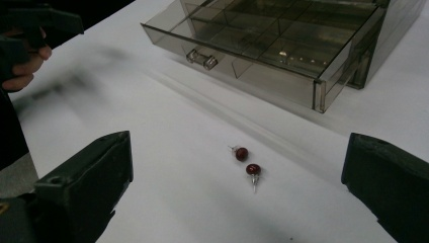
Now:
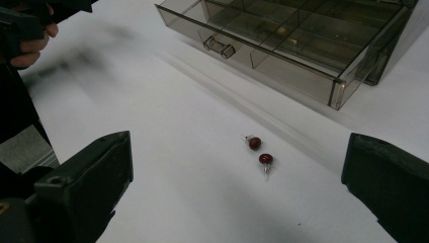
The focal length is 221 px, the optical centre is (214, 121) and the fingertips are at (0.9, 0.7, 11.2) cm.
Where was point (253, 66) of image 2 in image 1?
[236, 75]
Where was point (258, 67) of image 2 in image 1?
[241, 76]
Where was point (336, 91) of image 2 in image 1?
[318, 93]
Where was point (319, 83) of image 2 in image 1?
[303, 88]
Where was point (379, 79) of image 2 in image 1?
[365, 82]
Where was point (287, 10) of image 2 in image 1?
[268, 21]
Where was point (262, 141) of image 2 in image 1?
[249, 151]
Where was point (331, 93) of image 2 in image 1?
[313, 96]
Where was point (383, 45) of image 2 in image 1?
[365, 47]
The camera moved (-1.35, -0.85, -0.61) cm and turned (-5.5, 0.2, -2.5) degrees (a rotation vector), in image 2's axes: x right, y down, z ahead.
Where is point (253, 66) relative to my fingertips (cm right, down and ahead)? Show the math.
Match in image 1: (236, 75)
Lens distortion: small
Without the rotation = (236, 75) rotated by (5.5, -0.2, 2.5) degrees = (238, 53)
Disparity in x = 238 - 253 = -15 px
Pixels from centre = 238 - 214 = 24 px
Depth = (focal length · move right - pixels from centre · move ahead) / disparity = (221 · (-1.35) - 24 · (-0.61)) / (-15) = (-298.35 - (-14.64)) / (-15) = -283.71 / (-15) = 18.9 cm
Right of the camera = (x - centre x) · depth / focal length = (253 - 214) · 18.9 / 221 = 3.3 cm
Down from the camera = (y - centre y) · depth / focal length = (66 - 121) · 18.9 / 221 = -4.7 cm
Offset = (right, down, depth) - fingertips = (3.3, -4.7, 18.9) - (0.9, 0.7, 11.2) = (2.4, -5.4, 7.7) cm
Between the fingers? no
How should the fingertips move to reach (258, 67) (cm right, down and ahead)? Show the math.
Match in image 1: (241, 76)
Lens distortion: small
Without the rotation = (241, 76) rotated by (5.5, -0.2, 2.5) degrees = (243, 55)
Disparity in x = 243 - 258 = -15 px
Pixels from centre = 243 - 214 = 29 px
Depth = (focal length · move right - pixels from centre · move ahead) / disparity = (221 · (-1.35) - 29 · (-0.61)) / (-15) = (-298.35 - (-17.69)) / (-15) = -280.66 / (-15) = 18.7 cm
Right of the camera = (x - centre x) · depth / focal length = (258 - 214) · 18.7 / 221 = 3.7 cm
Down from the camera = (y - centre y) · depth / focal length = (67 - 121) · 18.7 / 221 = -4.6 cm
Offset = (right, down, depth) - fingertips = (3.7, -4.6, 18.7) - (0.9, 0.7, 11.2) = (2.8, -5.3, 7.5) cm
Between the fingers? no
